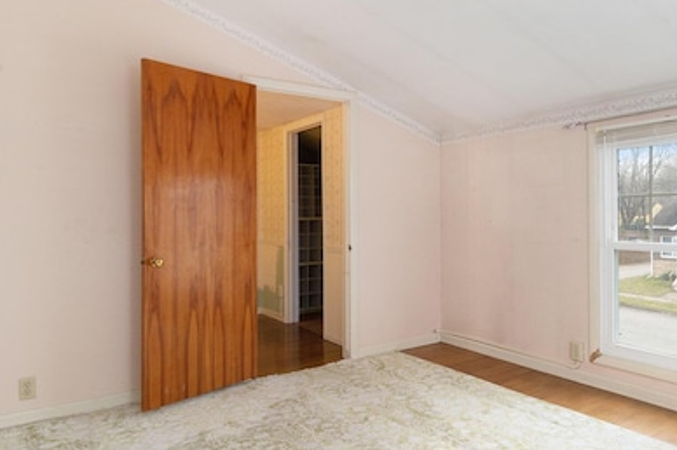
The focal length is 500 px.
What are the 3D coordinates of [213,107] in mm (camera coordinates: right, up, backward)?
(-840, 818, -3566)

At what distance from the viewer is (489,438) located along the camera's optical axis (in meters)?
2.73

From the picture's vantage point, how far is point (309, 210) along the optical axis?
6347 millimetres

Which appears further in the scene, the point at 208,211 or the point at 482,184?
the point at 482,184

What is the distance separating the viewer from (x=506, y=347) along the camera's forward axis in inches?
168

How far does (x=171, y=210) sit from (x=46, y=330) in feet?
3.38

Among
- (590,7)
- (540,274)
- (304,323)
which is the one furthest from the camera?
(304,323)

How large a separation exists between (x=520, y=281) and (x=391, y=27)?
234 centimetres

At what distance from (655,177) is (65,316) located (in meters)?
3.98

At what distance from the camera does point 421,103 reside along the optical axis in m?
4.36

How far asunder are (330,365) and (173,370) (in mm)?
1311

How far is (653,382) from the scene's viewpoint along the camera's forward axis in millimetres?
3185

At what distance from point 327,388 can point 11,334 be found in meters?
1.97

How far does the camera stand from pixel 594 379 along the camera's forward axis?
3.53 metres

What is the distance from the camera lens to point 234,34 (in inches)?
153

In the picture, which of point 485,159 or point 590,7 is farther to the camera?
point 485,159

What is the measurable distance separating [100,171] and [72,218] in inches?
13.5

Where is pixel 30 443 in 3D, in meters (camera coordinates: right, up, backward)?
(-1.64, -1.18, -2.96)

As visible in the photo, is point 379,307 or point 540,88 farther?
point 379,307

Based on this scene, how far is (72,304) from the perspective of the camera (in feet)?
11.2

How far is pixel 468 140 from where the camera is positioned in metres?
4.65

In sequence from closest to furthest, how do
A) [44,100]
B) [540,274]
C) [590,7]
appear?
[590,7] < [44,100] < [540,274]

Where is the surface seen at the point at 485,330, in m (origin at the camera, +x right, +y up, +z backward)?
(1.37, -0.97, -4.50)
